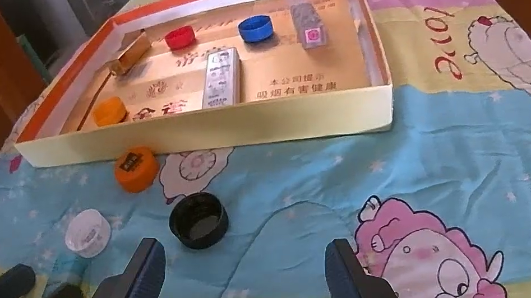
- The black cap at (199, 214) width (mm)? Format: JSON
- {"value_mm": 31}
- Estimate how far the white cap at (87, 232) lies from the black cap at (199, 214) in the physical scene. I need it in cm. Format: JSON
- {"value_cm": 7.5}
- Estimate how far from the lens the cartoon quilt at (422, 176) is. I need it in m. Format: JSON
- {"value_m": 0.164}
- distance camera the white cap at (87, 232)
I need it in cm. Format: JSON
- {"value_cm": 19.3}
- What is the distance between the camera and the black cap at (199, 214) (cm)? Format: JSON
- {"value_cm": 18.5}
